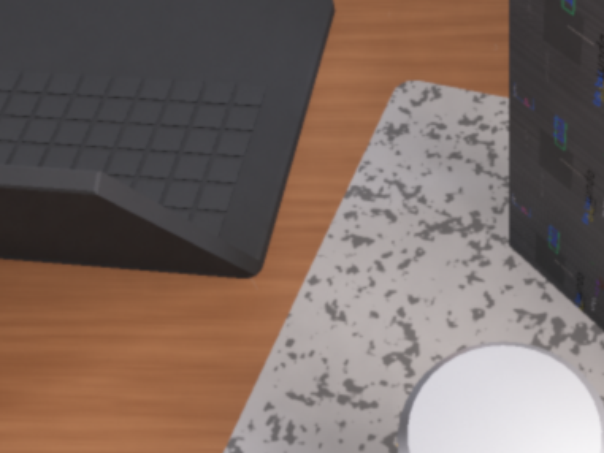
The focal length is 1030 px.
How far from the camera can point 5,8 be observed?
68.0 centimetres

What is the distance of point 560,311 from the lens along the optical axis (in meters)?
0.50

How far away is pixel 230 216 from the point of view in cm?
55.0

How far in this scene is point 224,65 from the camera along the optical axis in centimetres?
61.9

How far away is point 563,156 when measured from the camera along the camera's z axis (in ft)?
1.39

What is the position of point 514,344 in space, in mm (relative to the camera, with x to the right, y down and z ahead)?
(77, 43, 369)

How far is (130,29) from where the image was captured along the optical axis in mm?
651

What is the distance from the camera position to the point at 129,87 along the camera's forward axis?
0.62 metres

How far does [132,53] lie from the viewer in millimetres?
638

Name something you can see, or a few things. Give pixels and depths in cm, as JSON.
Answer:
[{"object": "laptop", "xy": [46, 98], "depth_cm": 62.3}]

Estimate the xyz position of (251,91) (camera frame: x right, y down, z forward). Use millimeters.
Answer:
(-29, -79, 602)
